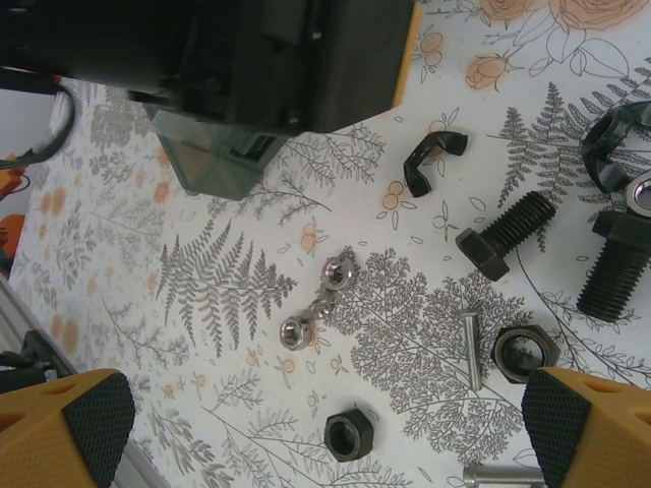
Q1. If the picture were flipped upside down, would the dark hex nut seen at column 349, row 429 be above the slim silver screw seen at column 471, row 327?
A1. yes

Q2. If I want to set a napkin beside the dark hex nut seen at column 349, row 429 on the side away from the slim silver screw seen at column 471, row 327, which side of the dark hex nut seen at column 349, row 429 is that in the image, left or right?
A2. left

Q3. If the slim silver screw seen at column 471, row 327 tows the dark hex nut seen at column 349, row 429 behind it, which way is the pair heading in the image, right or left?
A3. right

